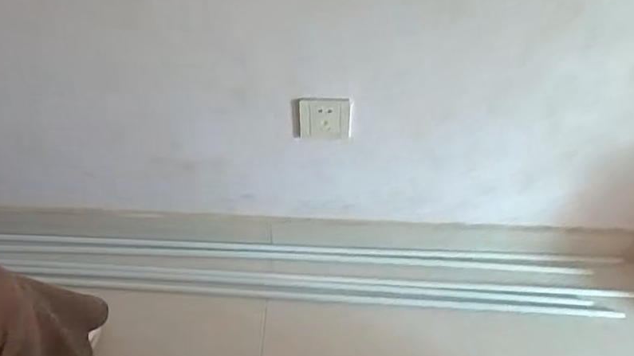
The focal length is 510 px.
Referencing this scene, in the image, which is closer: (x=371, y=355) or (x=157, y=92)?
(x=157, y=92)

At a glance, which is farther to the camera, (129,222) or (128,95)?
(129,222)

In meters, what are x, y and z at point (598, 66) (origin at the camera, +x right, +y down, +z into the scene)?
(0.444, -0.175, 0.820)

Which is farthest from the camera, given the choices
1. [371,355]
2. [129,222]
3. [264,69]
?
[129,222]

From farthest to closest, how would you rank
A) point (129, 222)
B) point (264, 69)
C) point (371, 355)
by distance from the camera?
point (129, 222) > point (371, 355) > point (264, 69)

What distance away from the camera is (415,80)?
85.0 centimetres

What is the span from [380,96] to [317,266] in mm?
438

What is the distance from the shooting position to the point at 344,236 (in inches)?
44.60

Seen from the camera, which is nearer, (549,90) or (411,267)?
(549,90)

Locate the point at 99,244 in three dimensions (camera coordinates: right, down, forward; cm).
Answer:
(-47.8, 14.7, 112.9)

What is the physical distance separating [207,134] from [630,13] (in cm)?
69.7

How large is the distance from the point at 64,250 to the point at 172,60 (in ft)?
1.80

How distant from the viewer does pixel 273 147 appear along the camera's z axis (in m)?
0.95

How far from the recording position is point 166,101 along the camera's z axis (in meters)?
0.90

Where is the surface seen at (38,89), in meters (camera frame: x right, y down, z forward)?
(-0.468, -0.148, 0.885)

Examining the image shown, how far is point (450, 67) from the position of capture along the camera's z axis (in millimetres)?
837

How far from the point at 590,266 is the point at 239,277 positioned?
0.78 m

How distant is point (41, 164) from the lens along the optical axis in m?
1.02

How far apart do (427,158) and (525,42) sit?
0.25 metres

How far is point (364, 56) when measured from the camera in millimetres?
825

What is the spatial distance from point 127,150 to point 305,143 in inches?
13.16

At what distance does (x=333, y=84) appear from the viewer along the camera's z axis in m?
0.86

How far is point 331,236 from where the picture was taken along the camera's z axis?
113.3 centimetres
